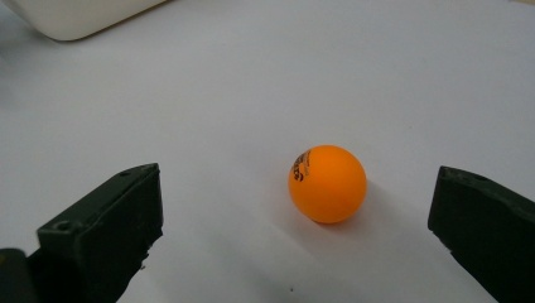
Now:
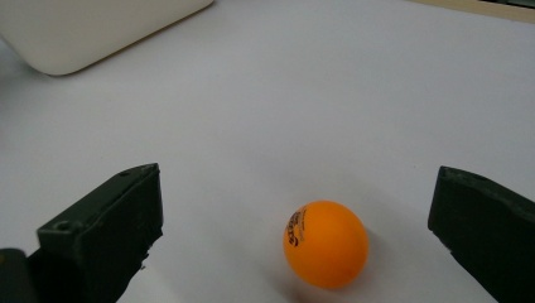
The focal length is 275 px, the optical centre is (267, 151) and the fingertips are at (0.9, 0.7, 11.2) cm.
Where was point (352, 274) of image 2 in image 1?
[352, 208]
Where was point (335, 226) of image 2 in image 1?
[338, 164]
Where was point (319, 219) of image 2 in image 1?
[323, 157]
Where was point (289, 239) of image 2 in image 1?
[294, 176]
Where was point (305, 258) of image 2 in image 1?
[309, 191]
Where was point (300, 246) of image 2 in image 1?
[305, 180]
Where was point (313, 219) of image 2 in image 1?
[317, 157]
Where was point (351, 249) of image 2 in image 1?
[351, 184]
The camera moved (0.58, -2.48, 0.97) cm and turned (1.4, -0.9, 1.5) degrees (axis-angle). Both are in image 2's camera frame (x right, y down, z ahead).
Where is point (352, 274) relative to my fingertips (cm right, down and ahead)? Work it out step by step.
Match in image 1: (352, 208)
Lens distortion: small
With the camera's turn undone = (352, 208) rotated by (-1.4, 0.9, -1.5) degrees = (359, 213)
Disparity in y = 213 - 274 = -61 px
Pixels from centre = 213 - 151 = 62 px
Depth = (focal length · move down - pixels from centre · move ahead) / disparity = (275 · (-2.48) - 62 · 0.97) / (-61) = (-682 - 60.14) / (-61) = -742.14 / (-61) = 12.2 cm
Right of the camera = (x - centre x) · depth / focal length = (352 - 267) · 12.2 / 275 = 3.8 cm
Down from the camera = (y - centre y) · depth / focal length = (274 - 151) · 12.2 / 275 = 5.5 cm
Offset = (right, down, depth) - fingertips = (3.8, 5.5, 12.2) - (0.9, 0.7, 11.2) = (2.9, 4.8, 1.0) cm
If I closed now, would that point be between the fingertips? no
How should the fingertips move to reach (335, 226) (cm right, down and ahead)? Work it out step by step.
Match in image 1: (338, 164)
Lens distortion: small
With the camera's turn undone = (338, 164) rotated by (-1.4, 0.9, -1.5) degrees = (343, 169)
Disparity in y = 169 - 226 = -57 px
Pixels from centre = 169 - 151 = 18 px
Depth = (focal length · move down - pixels from centre · move ahead) / disparity = (275 · (-2.48) - 18 · 0.97) / (-57) = (-682 - 17.46) / (-57) = -699.46 / (-57) = 12.3 cm
Right of the camera = (x - centre x) · depth / focal length = (335 - 267) · 12.3 / 275 = 3.0 cm
Down from the camera = (y - centre y) · depth / focal length = (226 - 151) · 12.3 / 275 = 3.4 cm
Offset = (right, down, depth) - fingertips = (3.0, 3.4, 12.3) - (0.9, 0.7, 11.2) = (2.1, 2.7, 1.1) cm
If I closed now, would that point be between the fingertips? no
